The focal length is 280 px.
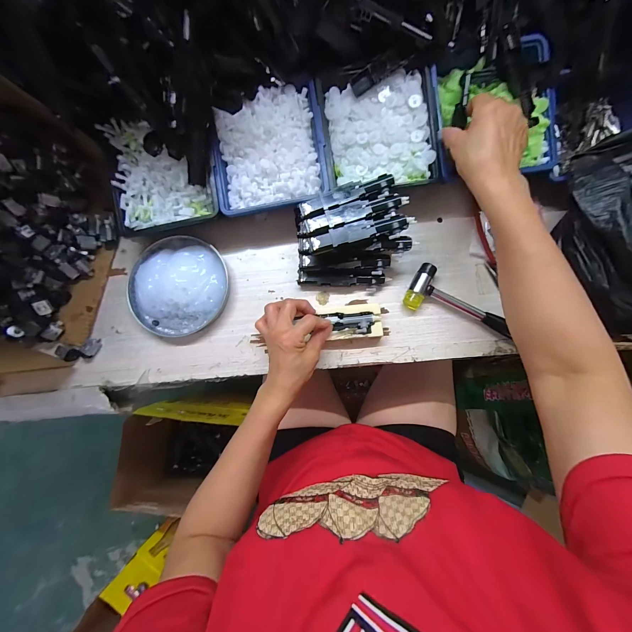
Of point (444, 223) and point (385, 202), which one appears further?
point (444, 223)

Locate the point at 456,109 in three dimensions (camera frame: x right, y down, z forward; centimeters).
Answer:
(17.4, -25.7, 34.5)

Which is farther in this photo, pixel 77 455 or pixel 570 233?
pixel 77 455

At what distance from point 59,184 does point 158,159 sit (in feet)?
0.526

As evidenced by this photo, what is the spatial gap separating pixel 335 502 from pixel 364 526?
3.0 cm

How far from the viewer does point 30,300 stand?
0.382 metres

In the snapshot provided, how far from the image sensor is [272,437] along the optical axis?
0.340 meters

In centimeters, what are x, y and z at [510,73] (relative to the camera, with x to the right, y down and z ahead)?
(23.3, -29.1, 33.3)

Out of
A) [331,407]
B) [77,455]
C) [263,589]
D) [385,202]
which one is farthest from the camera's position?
[77,455]

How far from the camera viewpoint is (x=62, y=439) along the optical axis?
1.235 m

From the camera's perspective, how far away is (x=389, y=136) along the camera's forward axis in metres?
0.362

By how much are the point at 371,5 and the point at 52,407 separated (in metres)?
0.656

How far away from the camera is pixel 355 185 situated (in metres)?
0.336

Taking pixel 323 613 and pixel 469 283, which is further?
pixel 469 283

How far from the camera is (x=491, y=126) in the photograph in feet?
0.901

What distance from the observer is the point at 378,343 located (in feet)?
1.270

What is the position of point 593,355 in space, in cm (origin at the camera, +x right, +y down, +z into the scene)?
(23.7, 3.3, 23.7)

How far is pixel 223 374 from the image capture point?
15.65 inches

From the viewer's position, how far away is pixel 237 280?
1.342ft

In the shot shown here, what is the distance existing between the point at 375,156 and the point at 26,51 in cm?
38.6

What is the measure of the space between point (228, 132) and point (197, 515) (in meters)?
0.469

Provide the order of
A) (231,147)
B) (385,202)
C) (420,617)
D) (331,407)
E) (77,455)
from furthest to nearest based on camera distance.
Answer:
1. (77,455)
2. (331,407)
3. (231,147)
4. (385,202)
5. (420,617)

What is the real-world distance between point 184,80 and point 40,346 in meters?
0.412
